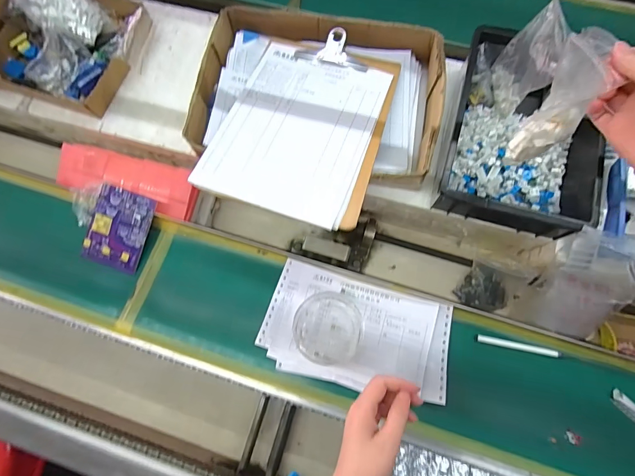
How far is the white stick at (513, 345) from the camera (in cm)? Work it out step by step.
Edges: (476, 337), (560, 355)
True size ≈ 12.5 cm
Size in the image = √((560 - 476)² + (355 - 337)²) = 86 px
Focal length ≈ 360 px
Distance = focal length · true size / size in the image = 360 · 12.5 / 86 = 52.3 cm
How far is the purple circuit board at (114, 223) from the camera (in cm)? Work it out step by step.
Edges: (131, 191), (106, 264)
True size ≈ 12.4 cm
Size in the image = √((131 - 106)² + (264 - 191)²) = 77 px
Distance = focal length · true size / size in the image = 360 · 12.4 / 77 = 58.0 cm
